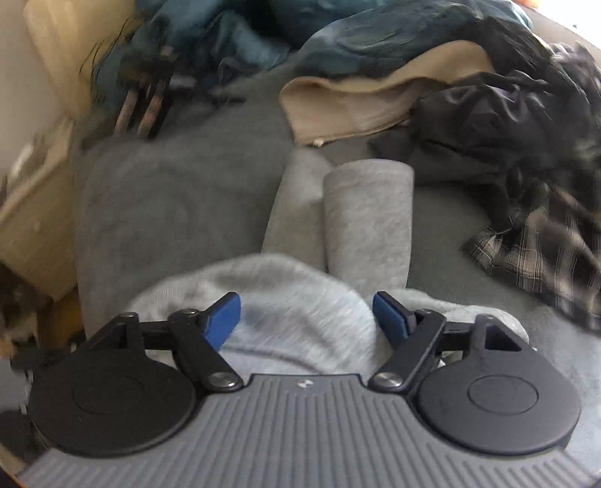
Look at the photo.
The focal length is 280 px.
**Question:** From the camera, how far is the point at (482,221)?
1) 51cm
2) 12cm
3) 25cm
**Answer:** 3)

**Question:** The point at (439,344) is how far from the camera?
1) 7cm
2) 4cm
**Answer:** 1)

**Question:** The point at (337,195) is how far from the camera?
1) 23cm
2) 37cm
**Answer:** 1)

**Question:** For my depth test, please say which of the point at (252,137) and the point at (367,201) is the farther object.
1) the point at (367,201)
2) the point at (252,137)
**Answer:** 2)

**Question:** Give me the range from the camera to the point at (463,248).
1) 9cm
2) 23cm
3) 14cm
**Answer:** 2)

